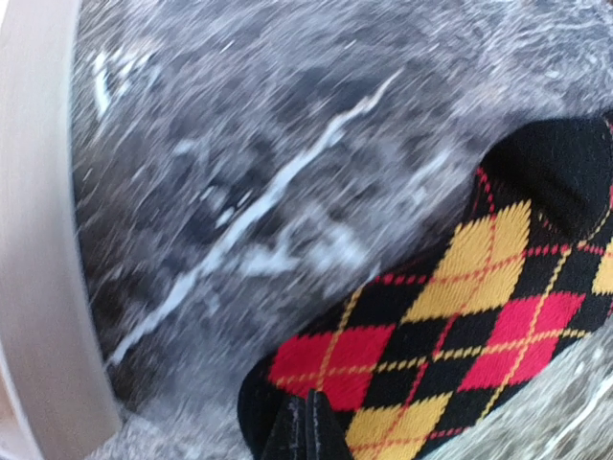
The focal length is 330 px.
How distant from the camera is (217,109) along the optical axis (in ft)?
0.397

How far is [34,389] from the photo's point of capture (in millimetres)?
87

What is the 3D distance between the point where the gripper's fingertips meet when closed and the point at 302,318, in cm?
3.3

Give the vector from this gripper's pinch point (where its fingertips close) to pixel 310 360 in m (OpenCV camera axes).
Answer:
(0.002, -0.006, 0.019)

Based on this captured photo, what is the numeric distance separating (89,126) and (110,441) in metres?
0.164

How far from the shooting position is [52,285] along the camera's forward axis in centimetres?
11.2

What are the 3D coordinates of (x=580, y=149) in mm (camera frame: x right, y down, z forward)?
(110, -32, 93)

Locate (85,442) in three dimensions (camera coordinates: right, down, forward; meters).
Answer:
(-0.092, 0.092, 0.102)

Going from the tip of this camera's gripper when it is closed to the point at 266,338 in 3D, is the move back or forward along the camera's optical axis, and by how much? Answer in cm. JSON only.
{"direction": "forward", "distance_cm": 2.8}

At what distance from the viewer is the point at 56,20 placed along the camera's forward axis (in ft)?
0.390

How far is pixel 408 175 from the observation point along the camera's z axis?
110mm

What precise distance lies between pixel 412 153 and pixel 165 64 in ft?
0.364

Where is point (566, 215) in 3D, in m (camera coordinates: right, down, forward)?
(0.098, -0.006, 0.092)

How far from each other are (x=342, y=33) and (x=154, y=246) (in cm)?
11.4

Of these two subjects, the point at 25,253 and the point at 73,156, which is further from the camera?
the point at 73,156

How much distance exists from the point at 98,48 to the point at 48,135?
0.054 meters

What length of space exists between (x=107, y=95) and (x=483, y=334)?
188 millimetres

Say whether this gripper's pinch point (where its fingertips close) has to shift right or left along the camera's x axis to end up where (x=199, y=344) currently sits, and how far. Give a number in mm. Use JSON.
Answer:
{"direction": "left", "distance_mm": 42}

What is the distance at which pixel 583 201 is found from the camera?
0.295 ft

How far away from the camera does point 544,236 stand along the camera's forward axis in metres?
0.096

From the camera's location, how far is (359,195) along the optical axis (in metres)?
0.113

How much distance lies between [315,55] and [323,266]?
8.0 cm

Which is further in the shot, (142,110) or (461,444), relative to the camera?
(142,110)

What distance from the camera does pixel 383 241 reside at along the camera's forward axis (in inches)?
4.38

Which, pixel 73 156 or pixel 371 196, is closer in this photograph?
pixel 371 196
